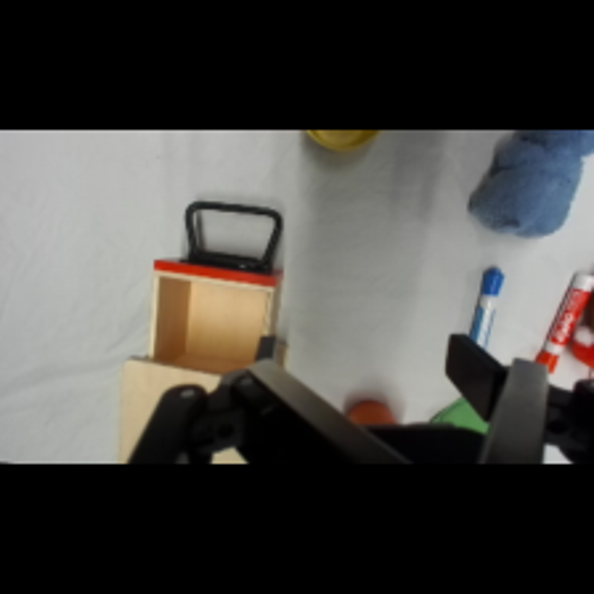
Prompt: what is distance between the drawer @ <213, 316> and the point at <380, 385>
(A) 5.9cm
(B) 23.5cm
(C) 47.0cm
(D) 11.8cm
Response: (B)

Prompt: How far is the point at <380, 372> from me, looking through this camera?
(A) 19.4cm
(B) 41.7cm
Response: (B)

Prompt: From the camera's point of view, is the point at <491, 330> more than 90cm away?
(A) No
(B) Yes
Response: (A)

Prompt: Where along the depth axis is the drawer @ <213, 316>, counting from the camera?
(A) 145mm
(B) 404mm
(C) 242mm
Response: (B)

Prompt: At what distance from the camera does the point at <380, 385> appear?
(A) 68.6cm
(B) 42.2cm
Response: (B)

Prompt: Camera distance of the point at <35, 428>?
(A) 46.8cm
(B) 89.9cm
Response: (A)

